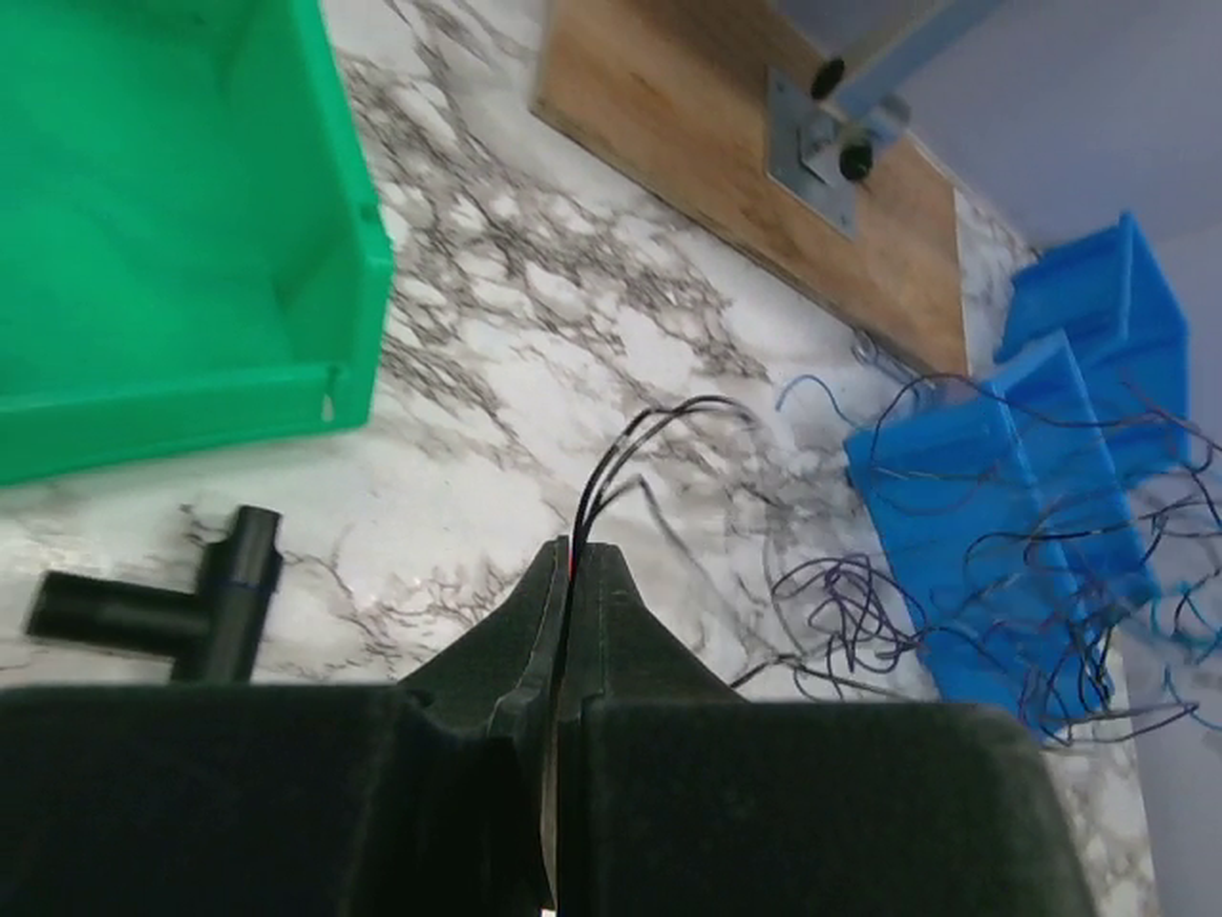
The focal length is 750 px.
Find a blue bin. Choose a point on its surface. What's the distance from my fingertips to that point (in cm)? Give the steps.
Where the fingertips would meet: at (583, 562), depth ≈ 14.9 cm
Blue bin: at (957, 482), depth ≈ 45.7 cm
Ahead = object depth - fingertip depth = 45.7 - 14.9 = 30.8 cm
Right of the fingertips ≈ 21.6 cm
Down from the fingertips ≈ -1.0 cm
Total distance = √(ahead² + right² + down²) = √(30.8² + 21.6² + (-1.0)²) = 37.6 cm
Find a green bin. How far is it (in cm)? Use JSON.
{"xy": [197, 249], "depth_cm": 26.8}
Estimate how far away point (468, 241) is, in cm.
35.0
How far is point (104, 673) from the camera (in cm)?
22.8
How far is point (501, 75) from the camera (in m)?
0.385
